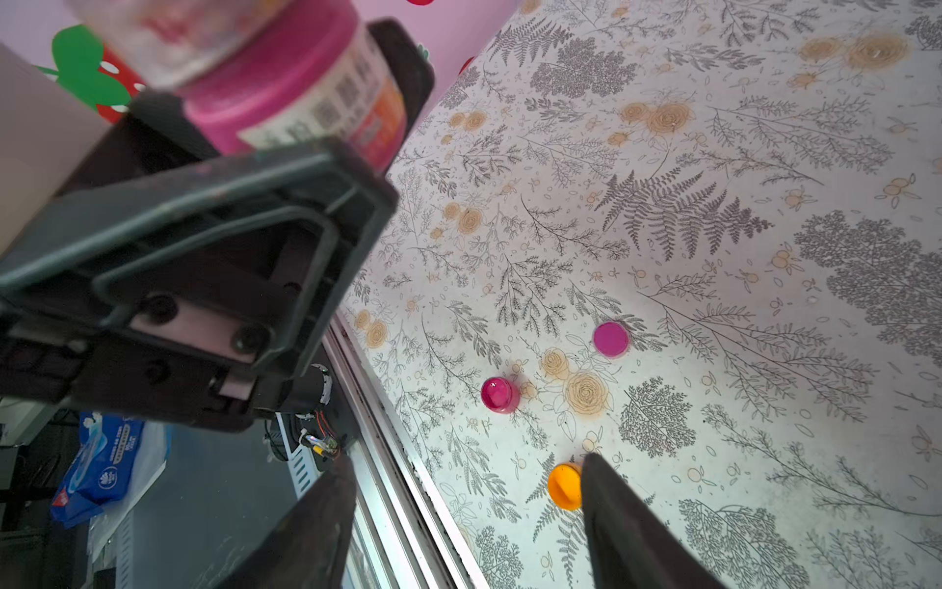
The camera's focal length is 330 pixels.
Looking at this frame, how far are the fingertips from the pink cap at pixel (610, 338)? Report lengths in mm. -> 262 mm in a straight line.
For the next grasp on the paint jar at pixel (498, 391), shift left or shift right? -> Easy: right.
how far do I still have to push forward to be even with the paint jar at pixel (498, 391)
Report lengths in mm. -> 192 mm along the approach axis.
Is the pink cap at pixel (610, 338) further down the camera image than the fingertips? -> No.
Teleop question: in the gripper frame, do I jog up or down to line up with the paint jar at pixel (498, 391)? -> Go down.
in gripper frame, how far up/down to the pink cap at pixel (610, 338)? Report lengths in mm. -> It's 93 mm down.
